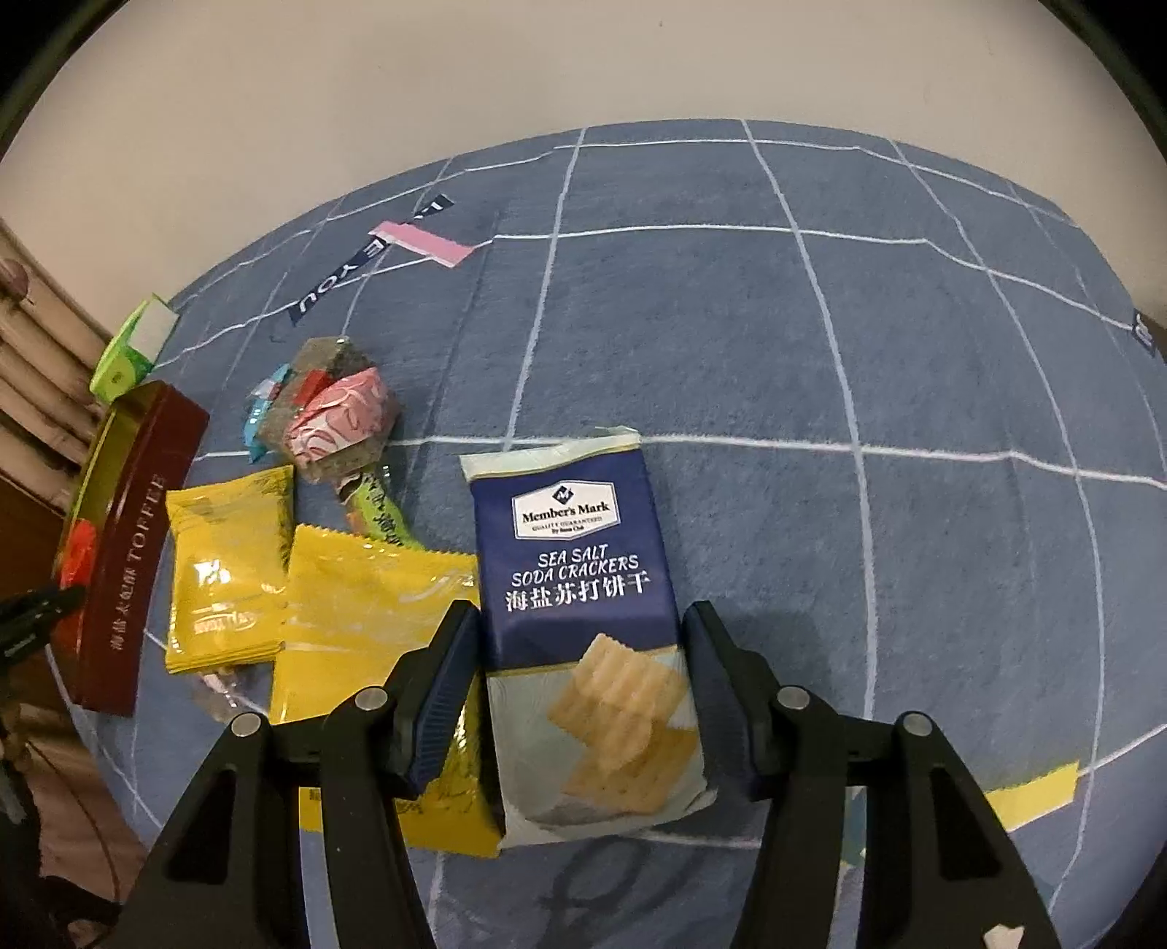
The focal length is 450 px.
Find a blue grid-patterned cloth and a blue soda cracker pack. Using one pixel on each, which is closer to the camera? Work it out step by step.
Blue grid-patterned cloth: pixel (893, 396), depth ≈ 13.7 cm
Blue soda cracker pack: pixel (593, 716), depth ≈ 9.6 cm
Depths: 9.6 < 13.7
Closer: blue soda cracker pack
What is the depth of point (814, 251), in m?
0.172
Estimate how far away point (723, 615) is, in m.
0.123
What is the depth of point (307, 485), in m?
0.180
